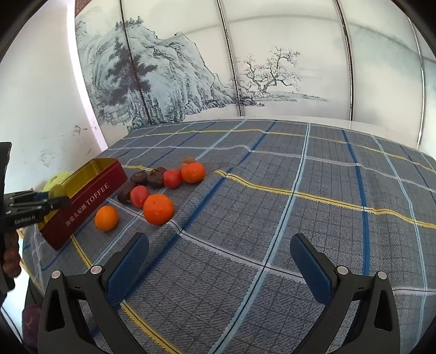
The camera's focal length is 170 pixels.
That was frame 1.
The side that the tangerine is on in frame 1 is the left.
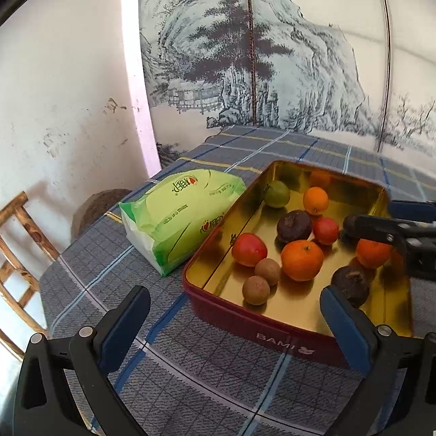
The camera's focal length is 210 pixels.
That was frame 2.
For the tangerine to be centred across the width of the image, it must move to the left.
